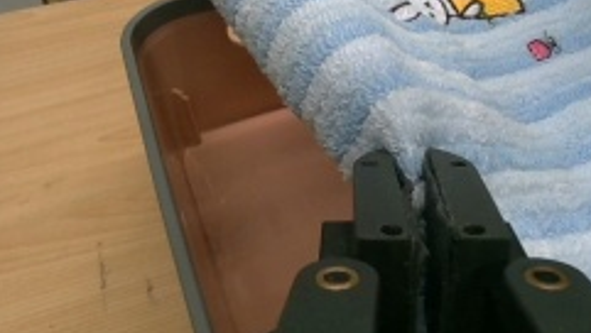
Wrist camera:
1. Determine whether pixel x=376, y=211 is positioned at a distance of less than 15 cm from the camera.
yes
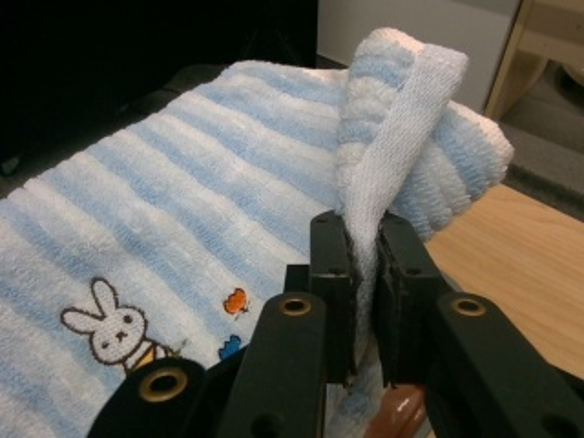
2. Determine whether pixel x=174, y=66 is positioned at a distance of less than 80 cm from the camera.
no
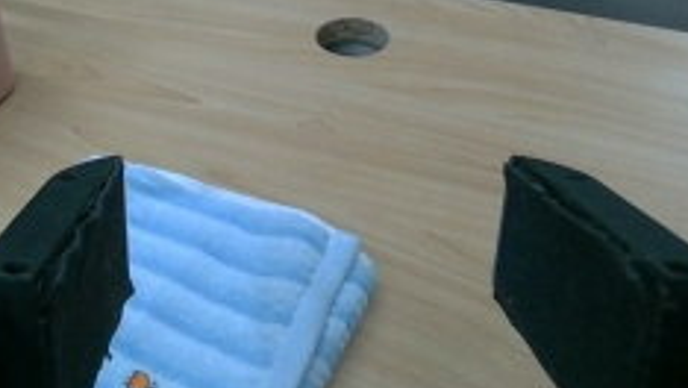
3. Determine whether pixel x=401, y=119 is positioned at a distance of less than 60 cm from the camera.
yes
